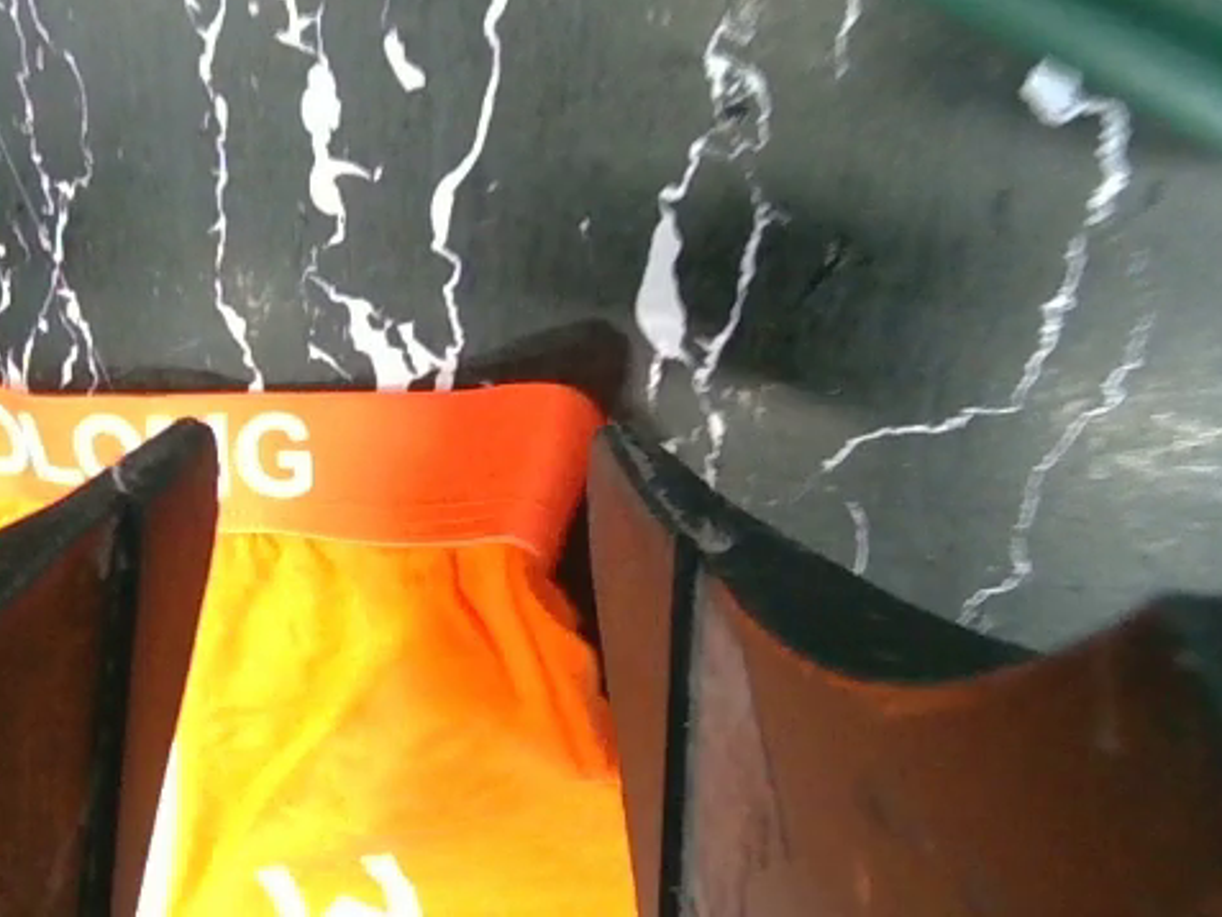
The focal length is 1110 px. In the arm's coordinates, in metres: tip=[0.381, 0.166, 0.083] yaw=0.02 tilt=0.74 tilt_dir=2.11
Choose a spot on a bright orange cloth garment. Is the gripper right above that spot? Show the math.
Bright orange cloth garment: pixel (388, 769)
Going straight down, the gripper lands at: (556, 327)
Offset right in the picture ≈ -0.031 m
Offset up in the picture ≈ -0.097 m
Picture right, in the arm's axes = (cos(yaw), sin(yaw)) = (cos(0.02), sin(0.02)) = (1.000, 0.020)
Picture up, in the arm's axes = (-sin(yaw), cos(yaw)) = (-0.020, 1.000)
Move = offset right × picture right + offset up × picture up = -0.031 × (1.000, 0.020) + (-0.097) × (-0.020, 1.000) = (-0.029, -0.098) m
Goal = tip + move = (0.381, 0.166) + (-0.029, -0.098) = (0.352, 0.068) m
Distance to move = √((-0.029)² + (-0.098)²) = 0.102 m
Lined up (within 0.02 m)? 0.102 ≥ 0.02, so no
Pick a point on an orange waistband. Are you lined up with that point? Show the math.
Orange waistband: pixel (352, 467)
Going straight down, the gripper lands at: (556, 327)
Offset right in the picture ≈ -0.041 m
Offset up in the picture ≈ -0.032 m
Picture right, in the arm's axes = (cos(yaw), sin(yaw)) = (cos(0.02), sin(0.02)) = (1.000, 0.020)
Picture up, in the arm's axes = (-sin(yaw), cos(yaw)) = (-0.020, 1.000)
Move = offset right × picture right + offset up × picture up = -0.041 × (1.000, 0.020) + (-0.032) × (-0.020, 1.000) = (-0.040, -0.033) m
Goal = tip + move = (0.381, 0.166) + (-0.040, -0.033) = (0.341, 0.133) m
Distance to move = √((-0.040)² + (-0.033)²) = 0.052 m
Lined up (within 0.02 m)? 0.052 ≥ 0.02, so no
